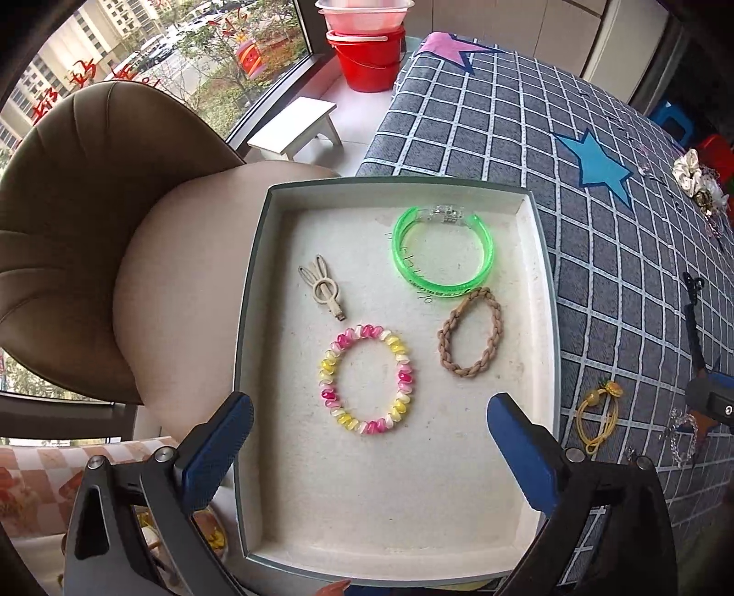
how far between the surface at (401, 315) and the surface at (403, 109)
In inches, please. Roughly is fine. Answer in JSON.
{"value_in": 9}
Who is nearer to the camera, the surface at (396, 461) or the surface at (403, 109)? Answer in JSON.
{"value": "surface at (396, 461)"}
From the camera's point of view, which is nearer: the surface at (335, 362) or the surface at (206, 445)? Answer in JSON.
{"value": "surface at (206, 445)"}
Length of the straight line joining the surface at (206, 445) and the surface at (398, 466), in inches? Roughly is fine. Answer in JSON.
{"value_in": 6}
